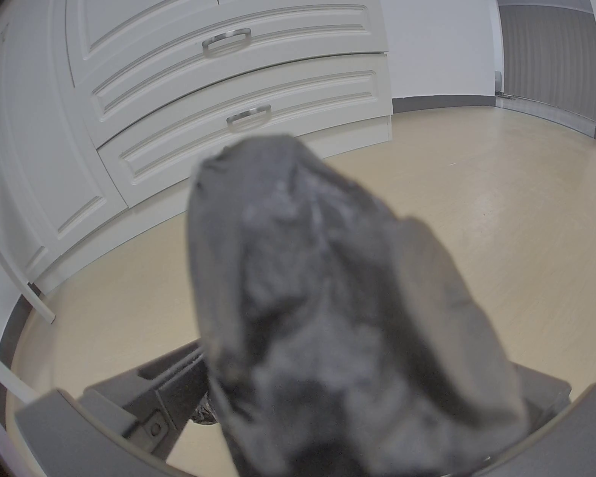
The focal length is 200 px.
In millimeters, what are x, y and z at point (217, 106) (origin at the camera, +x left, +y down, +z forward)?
(192, -299, 385)

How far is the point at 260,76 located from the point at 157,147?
0.295 m

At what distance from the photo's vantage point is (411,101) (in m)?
0.940

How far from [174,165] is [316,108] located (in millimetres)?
382

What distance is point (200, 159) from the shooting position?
0.441 meters

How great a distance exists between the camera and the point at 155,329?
0.704 feet

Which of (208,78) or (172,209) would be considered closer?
(208,78)

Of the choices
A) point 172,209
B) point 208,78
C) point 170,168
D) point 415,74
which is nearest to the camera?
point 208,78

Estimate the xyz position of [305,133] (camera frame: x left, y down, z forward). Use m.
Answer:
(-0.016, -0.270, 0.468)

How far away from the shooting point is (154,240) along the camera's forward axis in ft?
1.451

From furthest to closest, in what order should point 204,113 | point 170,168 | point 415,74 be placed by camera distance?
point 415,74 > point 170,168 > point 204,113

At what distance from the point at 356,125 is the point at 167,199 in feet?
1.840

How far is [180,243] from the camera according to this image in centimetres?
37.5

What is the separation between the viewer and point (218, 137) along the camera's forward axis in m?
0.428

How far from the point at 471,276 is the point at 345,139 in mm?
477

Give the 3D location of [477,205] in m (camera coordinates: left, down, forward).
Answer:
(-0.263, -0.048, 0.215)

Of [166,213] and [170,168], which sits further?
[166,213]

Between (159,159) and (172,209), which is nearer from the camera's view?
(159,159)

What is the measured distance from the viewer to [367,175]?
1.233ft

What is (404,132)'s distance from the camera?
59.6cm

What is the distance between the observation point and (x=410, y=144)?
0.476 metres

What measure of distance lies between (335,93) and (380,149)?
19.3 centimetres

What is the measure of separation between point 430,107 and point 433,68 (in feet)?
0.904
